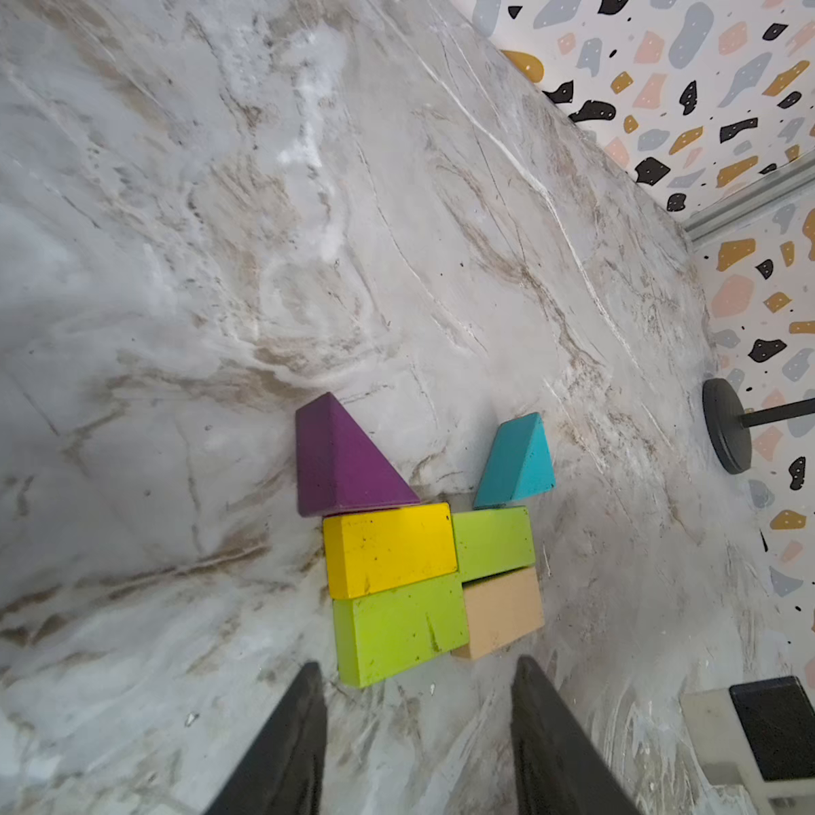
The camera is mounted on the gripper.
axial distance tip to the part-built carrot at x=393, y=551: 8.6cm.
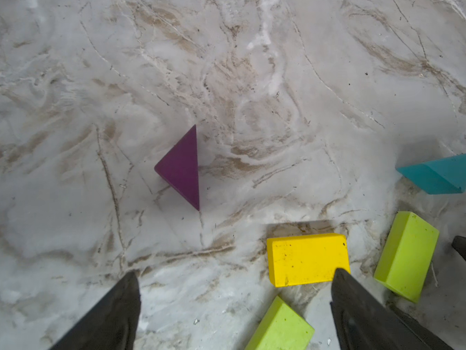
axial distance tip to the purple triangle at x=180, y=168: 7.4cm.
